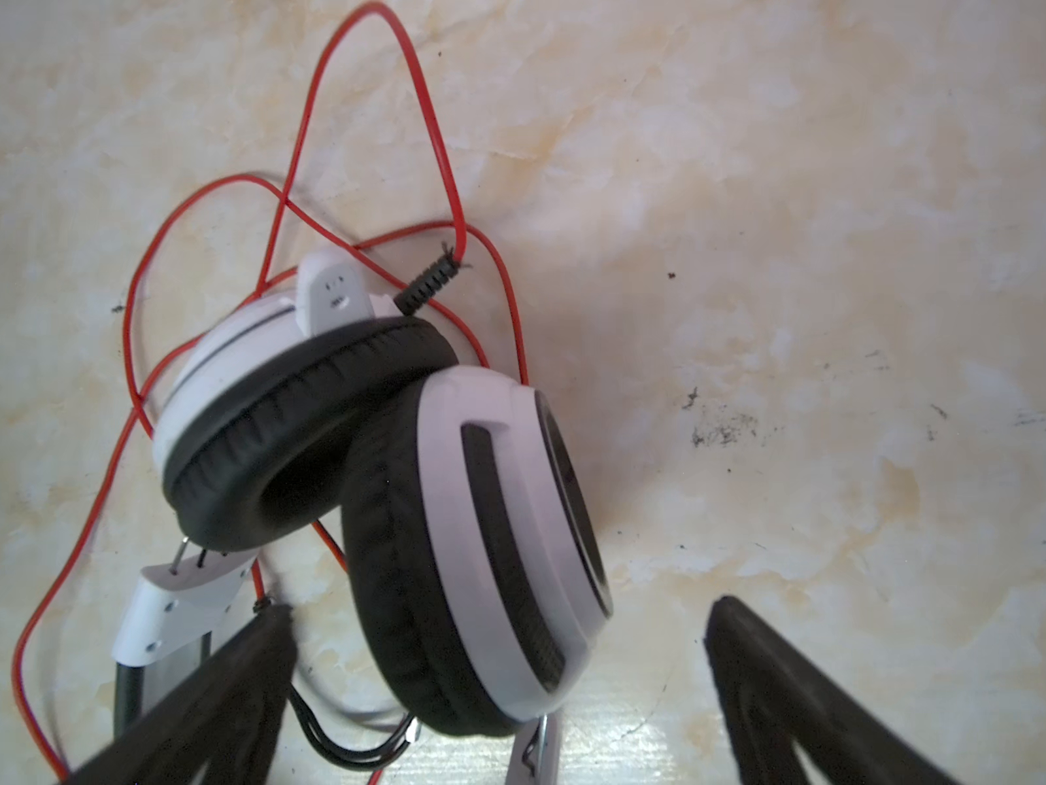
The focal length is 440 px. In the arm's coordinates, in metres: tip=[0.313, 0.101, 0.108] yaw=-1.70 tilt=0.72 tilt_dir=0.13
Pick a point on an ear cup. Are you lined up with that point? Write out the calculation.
Ear cup: pixel (397, 593)
Spot straight below the gripper: (498, 617)
Error right in the image ≈ -0.022 m
Error up in the image ≈ 0.004 m
Image right, in the arm's axes = (cos(yaw), sin(yaw)) = (cos(-1.70), sin(-1.70)) = (-0.129, -0.992)
Image up, in the arm's axes = (-sin(yaw), cos(yaw)) = (0.992, -0.129)
Move = error right · image right + error up · image up = -0.022 · (-0.129, -0.992) + 0.004 · (0.992, -0.129) = (0.007, 0.021) m
New position = tip + move = (0.313, 0.101) + (0.007, 0.021) = (0.320, 0.122) m
Length of the move = √(0.007² + 0.021²) = 0.022 m
Lined up (within 0.02 m)? 0.022 ≥ 0.02, so no
